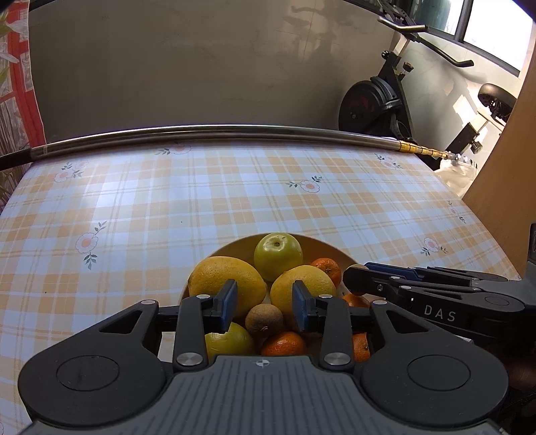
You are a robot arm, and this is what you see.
Grasp planning: width of the brown kiwi at pixel (265, 318), in millimetres? A rough figure will do.
29
What's the range from the camera to the green apple at pixel (278, 253), in millimetres? A rough figure will do.
224
For this image, determine the depth of the brown kiwi at pixel (265, 318). Give it in millimetres. A rough figure will do.
172
